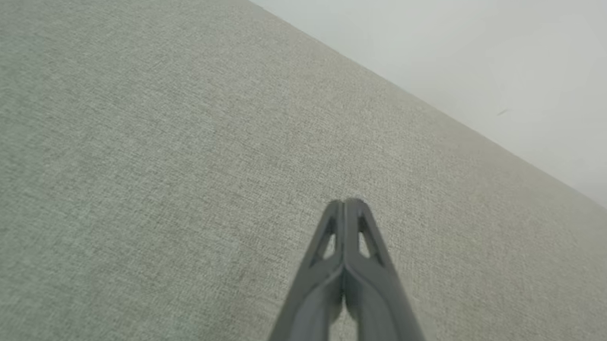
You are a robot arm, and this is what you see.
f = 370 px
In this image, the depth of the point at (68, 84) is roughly 22.0 centimeters.
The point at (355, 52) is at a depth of 60.4 centimeters.
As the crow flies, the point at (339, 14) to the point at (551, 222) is 42.3 centimeters.
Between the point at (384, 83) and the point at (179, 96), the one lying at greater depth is the point at (384, 83).
